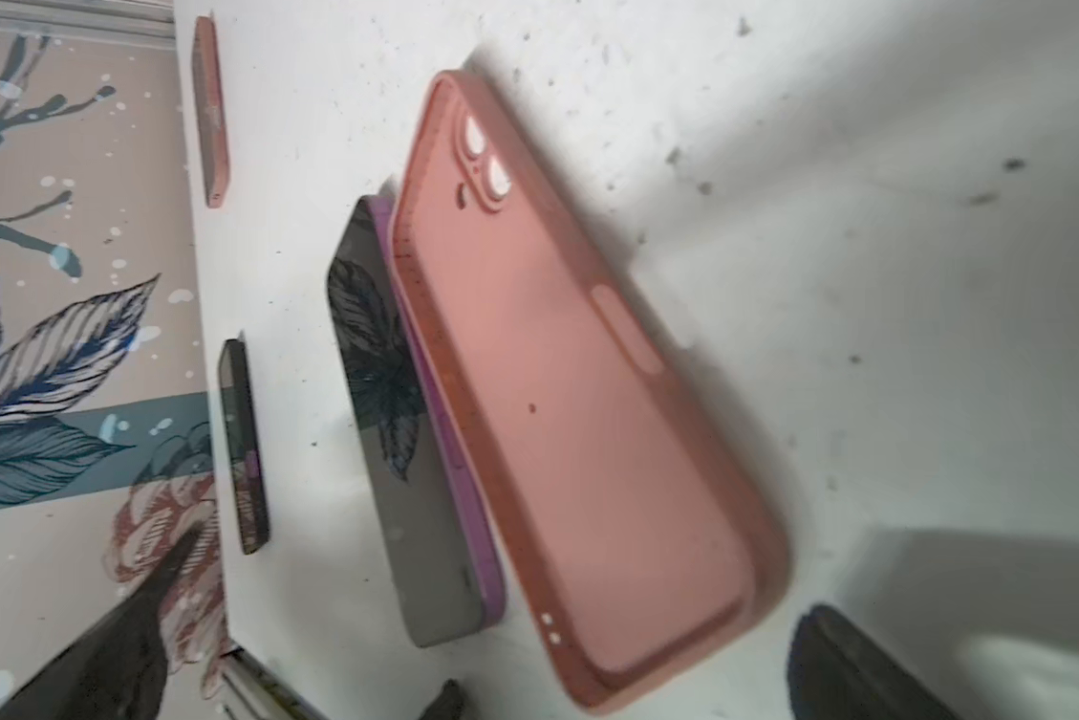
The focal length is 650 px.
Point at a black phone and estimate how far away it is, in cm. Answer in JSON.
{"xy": [235, 378], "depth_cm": 49.9}
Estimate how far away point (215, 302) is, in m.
0.630
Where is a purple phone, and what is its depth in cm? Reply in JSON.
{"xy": [490, 593], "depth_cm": 19.3}
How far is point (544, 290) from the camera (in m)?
0.162
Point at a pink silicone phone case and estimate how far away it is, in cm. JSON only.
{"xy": [643, 536], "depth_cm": 13.6}
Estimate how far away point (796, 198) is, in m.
0.107
